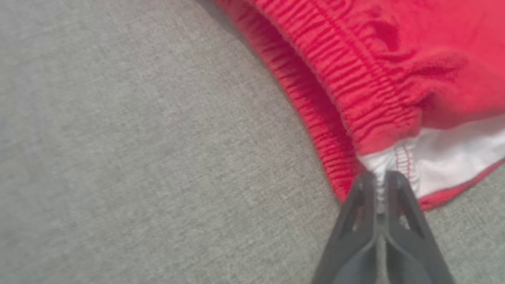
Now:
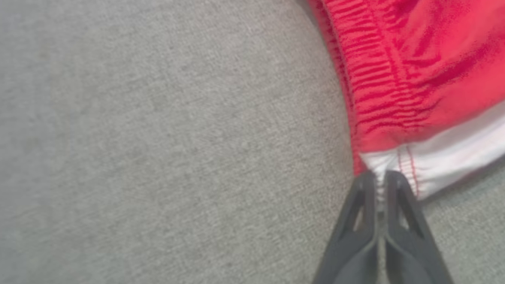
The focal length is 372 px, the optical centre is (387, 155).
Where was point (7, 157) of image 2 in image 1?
out of view
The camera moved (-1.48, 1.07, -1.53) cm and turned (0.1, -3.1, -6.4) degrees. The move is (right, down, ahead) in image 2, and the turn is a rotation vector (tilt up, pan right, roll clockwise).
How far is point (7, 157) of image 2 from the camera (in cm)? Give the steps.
In image 1: out of view, so can't triangulate
Estimated depth ≈ 10.6 cm
